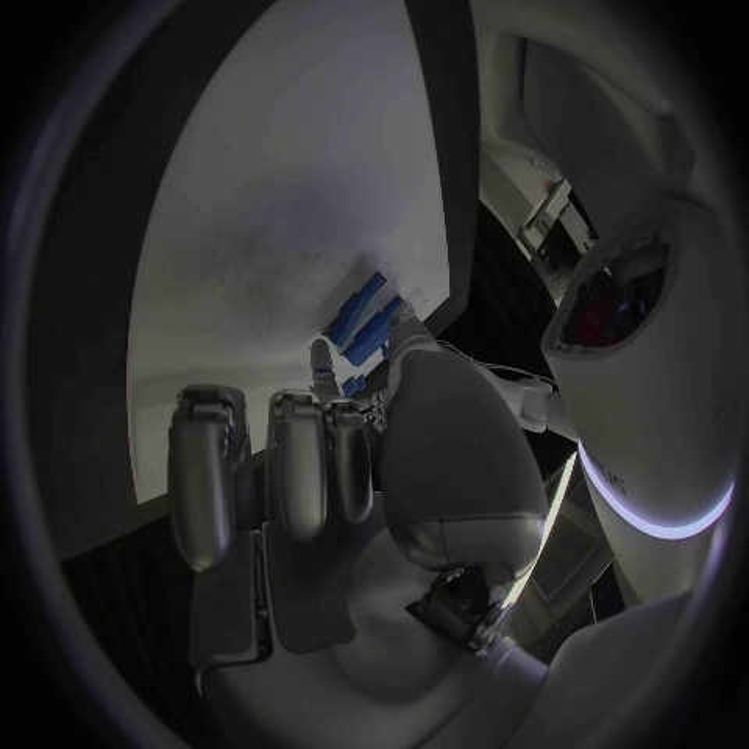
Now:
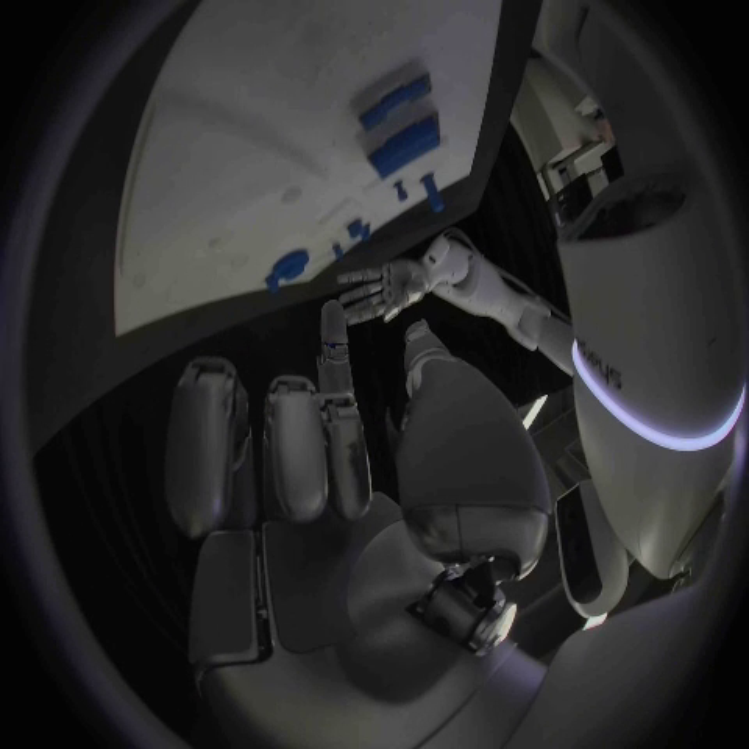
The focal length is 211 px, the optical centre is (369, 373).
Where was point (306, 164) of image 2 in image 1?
[286, 374]
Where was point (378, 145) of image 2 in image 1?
[348, 344]
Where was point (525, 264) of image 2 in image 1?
[523, 332]
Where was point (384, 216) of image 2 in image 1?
[376, 361]
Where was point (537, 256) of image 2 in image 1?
[533, 319]
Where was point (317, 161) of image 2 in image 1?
[296, 365]
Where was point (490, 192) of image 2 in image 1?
[477, 276]
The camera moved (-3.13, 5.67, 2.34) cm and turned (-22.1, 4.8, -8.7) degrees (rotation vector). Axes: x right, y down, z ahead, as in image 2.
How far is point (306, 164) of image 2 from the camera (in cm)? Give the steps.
Same point in image 1: (286, 374)
Lens distortion: too large to triangulate
Depth ~ 13.2 cm
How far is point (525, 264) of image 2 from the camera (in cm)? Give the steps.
Same point in image 1: (523, 332)
Lens distortion: too large to triangulate
Depth ~ 101.4 cm
